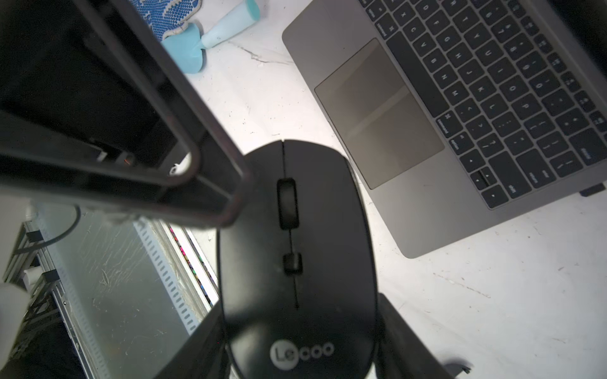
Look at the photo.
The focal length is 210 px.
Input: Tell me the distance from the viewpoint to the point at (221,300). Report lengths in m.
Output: 0.074
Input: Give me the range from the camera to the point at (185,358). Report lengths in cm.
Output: 5.7
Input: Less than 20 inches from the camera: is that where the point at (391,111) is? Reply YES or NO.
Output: YES
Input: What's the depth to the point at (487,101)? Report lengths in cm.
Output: 20.4
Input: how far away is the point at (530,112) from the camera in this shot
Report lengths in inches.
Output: 7.6
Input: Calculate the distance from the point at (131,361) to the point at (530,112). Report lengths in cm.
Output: 80.3
